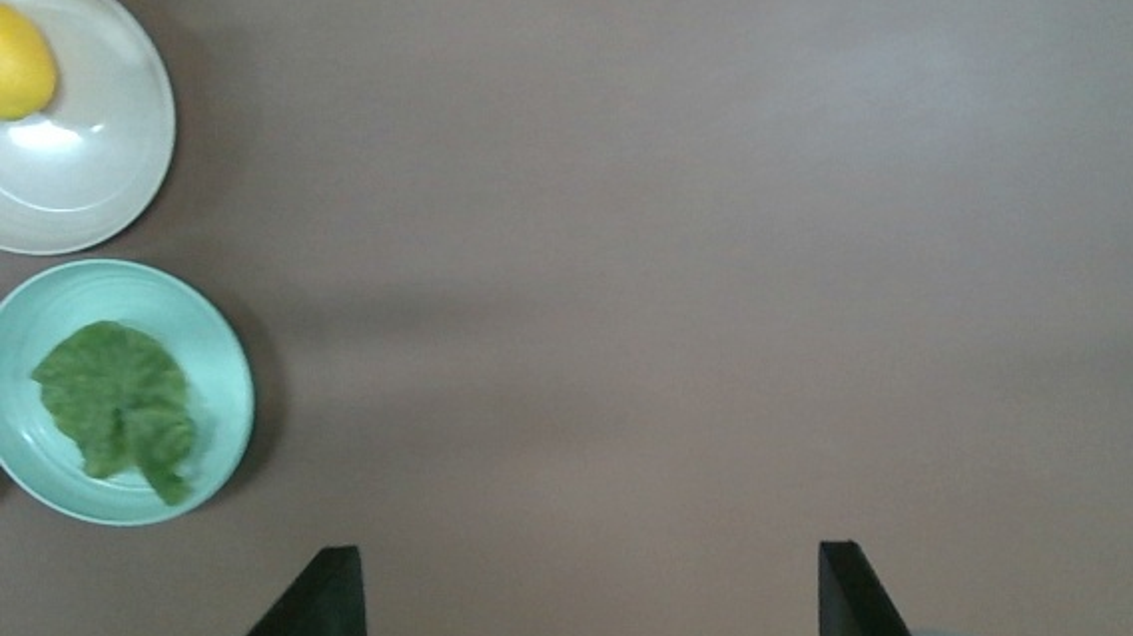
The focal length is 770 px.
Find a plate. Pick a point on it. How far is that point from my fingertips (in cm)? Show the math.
Where the fingertips would meet: at (592, 551), depth ≈ 16.4 cm
Plate: at (72, 296), depth ≈ 55.0 cm
Ahead = object depth - fingertip depth = 55.0 - 16.4 = 38.6 cm
Right of the fingertips ≈ -40.0 cm
Down from the fingertips ≈ -4.1 cm
Straight-line distance = sqrt(ahead^2 + right^2 + down^2) = sqrt(38.6^2 + (-40.0)^2 + (-4.1)^2) = 55.7 cm
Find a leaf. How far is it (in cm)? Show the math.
Position in the image: (112, 387)
Edges: (77, 331), (182, 498)
Span in the image = sqrt((182 - 77)^2 + (498 - 331)^2) = 197 px
Actual span ≈ 14.2 cm
Depth = focal length * actual span / span in the image = 770 * 14.2 / 197 = 55.5 cm
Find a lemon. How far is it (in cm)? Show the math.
Position in the image: (28, 68)
Edges: (28, 18), (28, 114)
Span in the image = 114 - 18 = 96 px
Actual span ≈ 6.1 cm
Depth = focal length * actual span / span in the image = 770 * 6.1 / 96 = 48.9 cm
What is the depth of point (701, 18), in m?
0.55
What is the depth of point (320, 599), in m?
0.13
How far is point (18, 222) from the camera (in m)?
0.54
